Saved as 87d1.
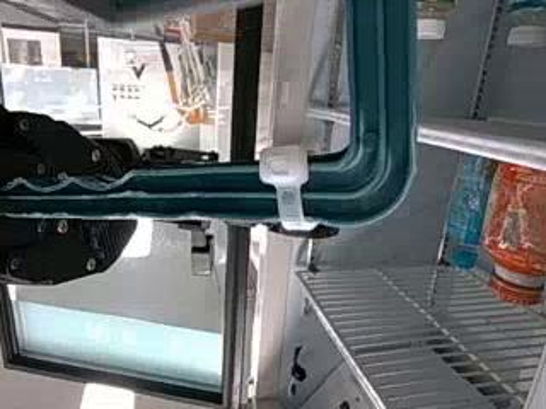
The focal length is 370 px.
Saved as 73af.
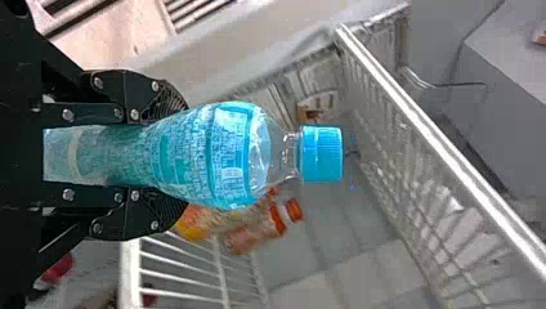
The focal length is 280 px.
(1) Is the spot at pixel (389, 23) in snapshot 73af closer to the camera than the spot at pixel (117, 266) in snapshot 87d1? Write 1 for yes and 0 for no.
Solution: 1
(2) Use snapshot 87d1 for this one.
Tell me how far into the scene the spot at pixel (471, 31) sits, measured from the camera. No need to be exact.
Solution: Around 59 centimeters.
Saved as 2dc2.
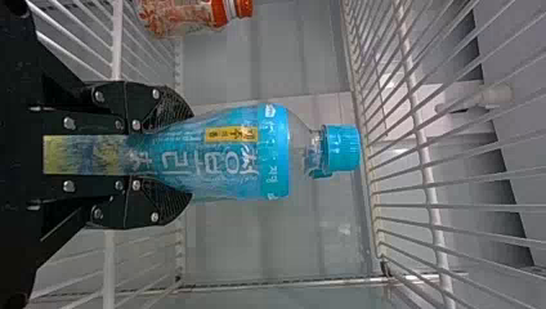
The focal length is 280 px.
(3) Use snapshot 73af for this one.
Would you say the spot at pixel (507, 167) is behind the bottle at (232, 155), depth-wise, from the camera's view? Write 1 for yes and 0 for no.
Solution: 1
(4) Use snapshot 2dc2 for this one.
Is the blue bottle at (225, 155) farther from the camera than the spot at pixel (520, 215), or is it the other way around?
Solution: The spot at pixel (520, 215).
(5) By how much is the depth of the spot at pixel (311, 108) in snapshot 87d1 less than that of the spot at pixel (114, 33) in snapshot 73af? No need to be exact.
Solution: 112 centimeters.
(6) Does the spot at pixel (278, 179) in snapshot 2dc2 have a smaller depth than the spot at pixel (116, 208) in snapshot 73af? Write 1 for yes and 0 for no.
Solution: 0
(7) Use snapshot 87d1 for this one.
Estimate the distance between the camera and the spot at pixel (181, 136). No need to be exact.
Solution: Around 62 centimeters.
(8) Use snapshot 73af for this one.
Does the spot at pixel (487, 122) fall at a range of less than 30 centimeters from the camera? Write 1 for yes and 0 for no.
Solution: 0
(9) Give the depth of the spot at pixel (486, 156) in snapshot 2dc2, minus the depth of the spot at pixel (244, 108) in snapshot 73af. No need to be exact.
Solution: 28 centimeters.
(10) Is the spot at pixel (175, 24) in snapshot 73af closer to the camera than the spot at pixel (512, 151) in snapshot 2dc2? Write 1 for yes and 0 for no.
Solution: 0
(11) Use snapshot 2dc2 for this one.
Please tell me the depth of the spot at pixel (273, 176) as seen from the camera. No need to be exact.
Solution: Around 16 centimeters.
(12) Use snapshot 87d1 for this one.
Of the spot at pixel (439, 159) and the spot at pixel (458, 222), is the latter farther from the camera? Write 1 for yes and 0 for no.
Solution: 0
